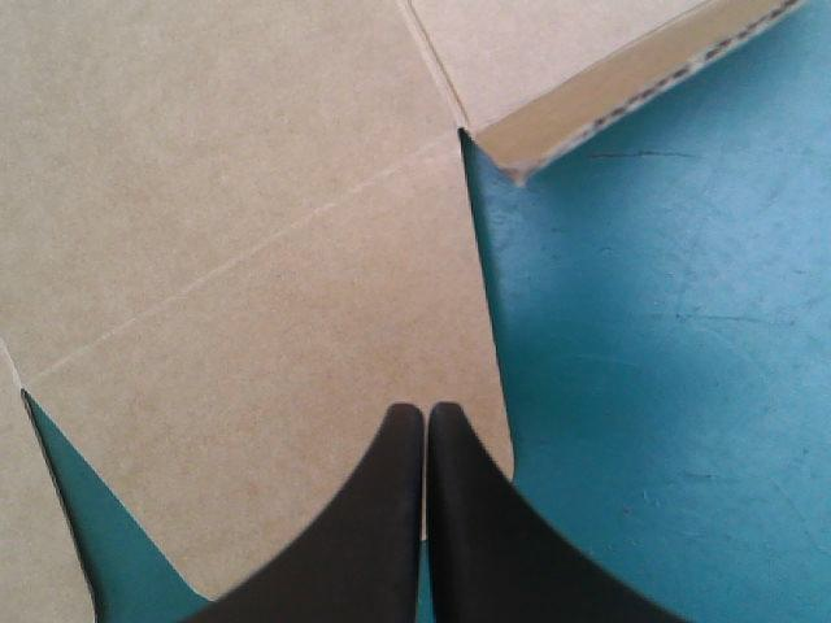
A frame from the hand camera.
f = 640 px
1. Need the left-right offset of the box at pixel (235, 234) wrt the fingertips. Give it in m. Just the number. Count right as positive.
-0.056
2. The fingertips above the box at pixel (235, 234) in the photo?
no
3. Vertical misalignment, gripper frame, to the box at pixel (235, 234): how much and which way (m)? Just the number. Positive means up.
0.018
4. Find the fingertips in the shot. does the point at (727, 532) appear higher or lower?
lower
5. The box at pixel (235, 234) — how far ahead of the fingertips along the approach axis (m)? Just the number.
0.085
